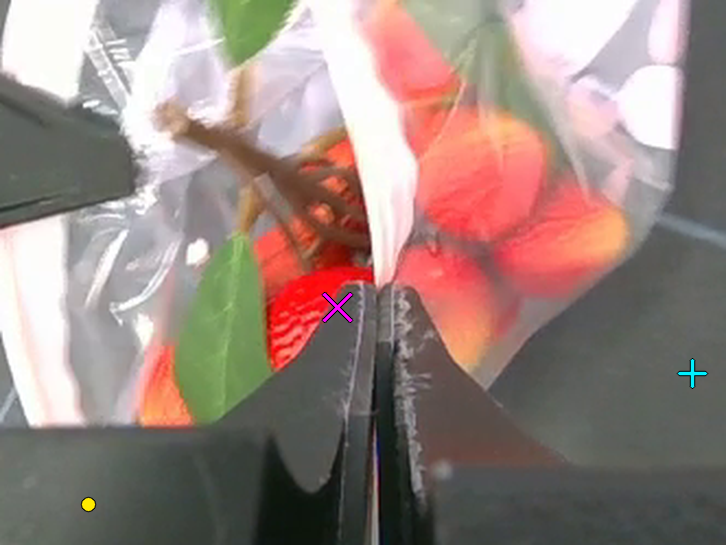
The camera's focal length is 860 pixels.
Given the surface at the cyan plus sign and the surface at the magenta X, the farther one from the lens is the surface at the cyan plus sign.
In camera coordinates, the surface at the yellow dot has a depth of 1.4 inches.
